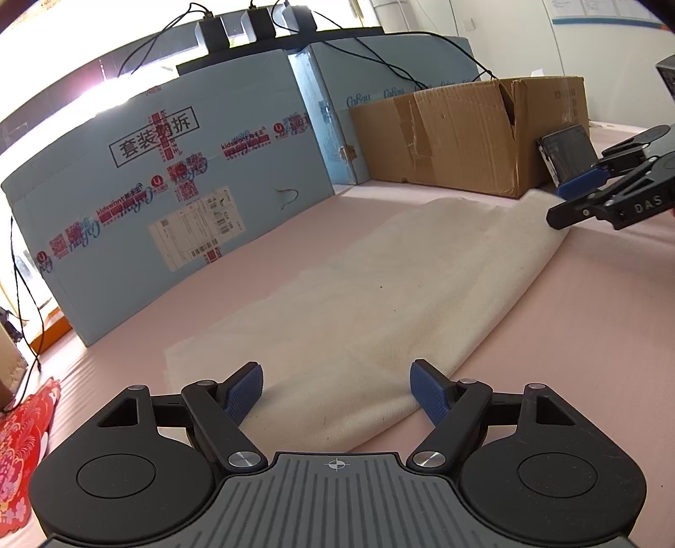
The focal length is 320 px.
Measured in 3D, the distance from the surface at 475,95 to the surface at 243,66 is 13 in.
The vector from the surface at 315,225 to the surface at 272,91 has a length of 9 in.
In this image, the depth of the surface at 243,66 is roughly 14 in.
Seen from the camera, of the surface at 315,225 and the surface at 475,95 the further one is the surface at 315,225.
The distance from the camera to the surface at 153,278 is 15 in.
The surface at 537,408 and the surface at 153,278 sit about 18 in from each other.
